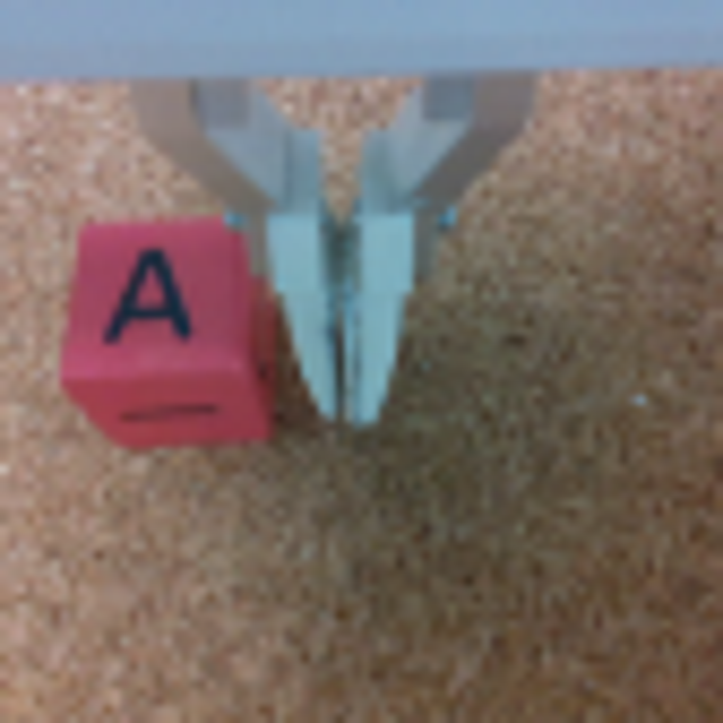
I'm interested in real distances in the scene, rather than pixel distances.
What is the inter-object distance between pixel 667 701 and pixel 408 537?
0.180 ft

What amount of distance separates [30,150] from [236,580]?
12.8 cm

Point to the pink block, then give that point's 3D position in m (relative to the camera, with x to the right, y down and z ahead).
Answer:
(176, 339), at (-0.033, -0.004, 0.154)

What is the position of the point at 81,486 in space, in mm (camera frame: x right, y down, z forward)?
(-61, 26, 191)

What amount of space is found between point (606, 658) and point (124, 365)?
0.101 meters

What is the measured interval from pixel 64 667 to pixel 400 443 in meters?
0.078

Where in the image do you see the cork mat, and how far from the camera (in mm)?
(520, 563), 176 mm

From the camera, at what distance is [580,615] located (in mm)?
171

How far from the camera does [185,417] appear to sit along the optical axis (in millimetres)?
174

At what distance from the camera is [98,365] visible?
15.3 cm

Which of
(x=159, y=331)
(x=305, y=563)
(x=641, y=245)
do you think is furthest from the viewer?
(x=641, y=245)

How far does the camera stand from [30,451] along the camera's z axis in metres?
0.196

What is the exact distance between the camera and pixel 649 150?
0.715ft

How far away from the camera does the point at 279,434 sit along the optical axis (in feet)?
0.634

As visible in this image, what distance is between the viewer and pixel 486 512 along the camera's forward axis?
18.2 centimetres

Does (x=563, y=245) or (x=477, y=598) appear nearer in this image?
(x=477, y=598)

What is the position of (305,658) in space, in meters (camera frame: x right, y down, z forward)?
(-0.012, 0.056, 0.172)

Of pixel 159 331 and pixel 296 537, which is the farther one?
pixel 296 537

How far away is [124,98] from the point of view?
0.240 metres
